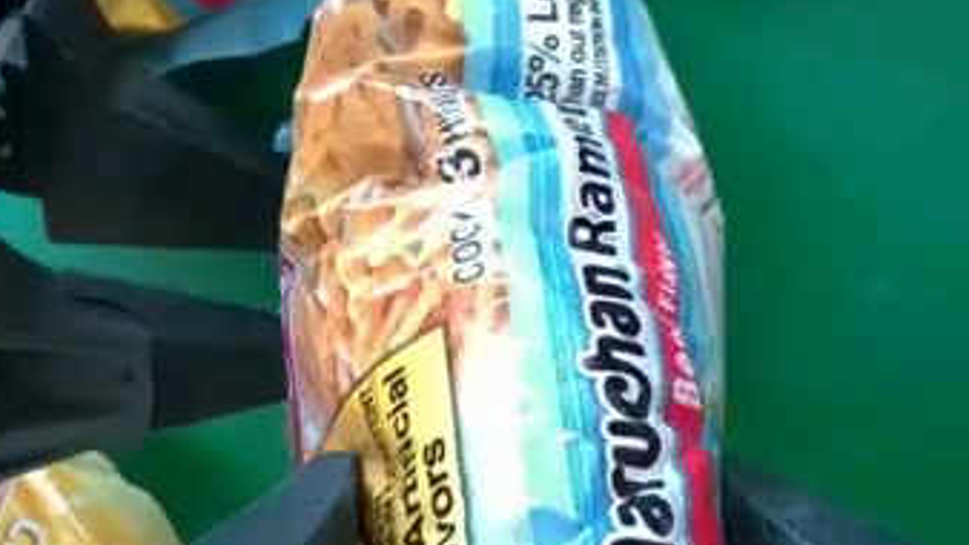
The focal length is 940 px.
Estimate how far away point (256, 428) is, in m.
0.216
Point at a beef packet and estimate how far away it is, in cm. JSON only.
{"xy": [500, 219], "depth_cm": 9.5}
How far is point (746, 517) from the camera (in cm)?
9.0
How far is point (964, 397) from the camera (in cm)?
13.1
